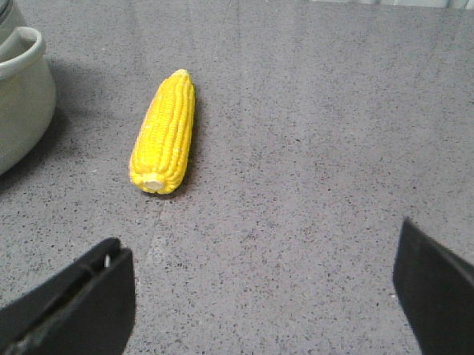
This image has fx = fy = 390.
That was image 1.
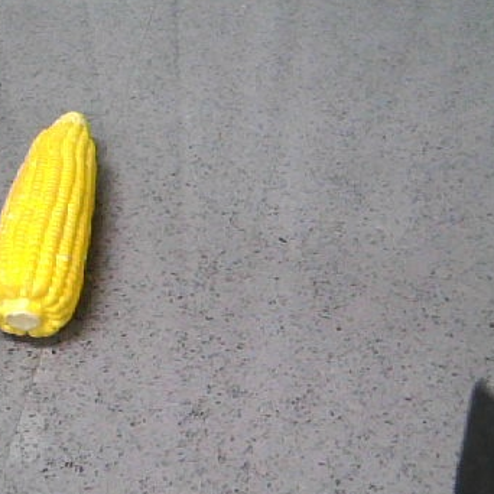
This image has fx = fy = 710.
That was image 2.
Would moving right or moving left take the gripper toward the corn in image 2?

left

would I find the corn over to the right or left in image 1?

left

